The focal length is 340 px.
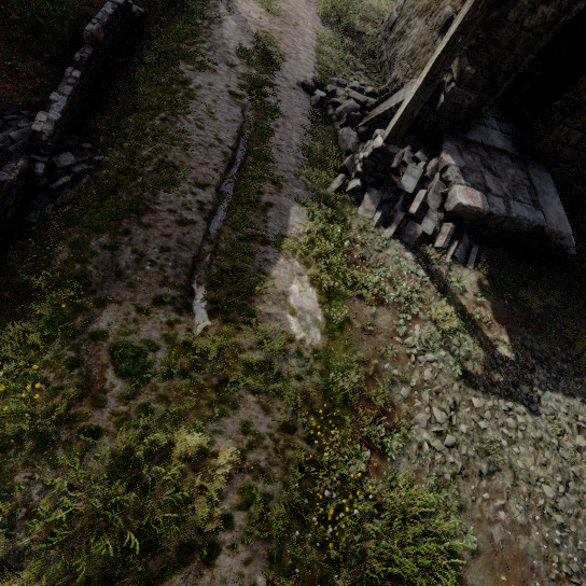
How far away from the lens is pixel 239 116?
7997 millimetres

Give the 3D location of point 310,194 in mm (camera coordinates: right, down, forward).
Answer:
(389, -2089, 7413)

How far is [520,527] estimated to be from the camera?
16.9 ft

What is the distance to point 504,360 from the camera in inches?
268

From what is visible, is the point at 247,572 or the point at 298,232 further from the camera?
the point at 298,232

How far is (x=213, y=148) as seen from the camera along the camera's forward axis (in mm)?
7194

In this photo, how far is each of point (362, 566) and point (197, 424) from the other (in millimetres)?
2730

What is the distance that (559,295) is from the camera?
27.8 feet

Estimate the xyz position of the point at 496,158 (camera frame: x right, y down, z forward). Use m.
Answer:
(5.23, -3.43, 8.85)

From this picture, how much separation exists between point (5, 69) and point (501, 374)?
11.1 metres

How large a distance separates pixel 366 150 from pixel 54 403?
24.0 feet

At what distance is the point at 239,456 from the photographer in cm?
440

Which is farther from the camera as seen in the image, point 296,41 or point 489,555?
point 296,41

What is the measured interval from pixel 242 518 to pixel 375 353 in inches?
128

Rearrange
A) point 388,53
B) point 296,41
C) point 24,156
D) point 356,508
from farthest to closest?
1. point 388,53
2. point 296,41
3. point 24,156
4. point 356,508

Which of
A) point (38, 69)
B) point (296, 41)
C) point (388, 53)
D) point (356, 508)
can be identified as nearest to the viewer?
point (356, 508)

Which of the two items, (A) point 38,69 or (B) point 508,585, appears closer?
(B) point 508,585

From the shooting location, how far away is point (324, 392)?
5.27 m

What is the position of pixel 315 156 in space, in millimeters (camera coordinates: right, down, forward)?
(515, -3097, 7963)

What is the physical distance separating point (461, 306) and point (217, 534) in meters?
6.10

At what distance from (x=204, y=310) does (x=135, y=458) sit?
7.08ft

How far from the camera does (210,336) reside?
512cm

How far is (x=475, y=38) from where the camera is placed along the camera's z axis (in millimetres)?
7283
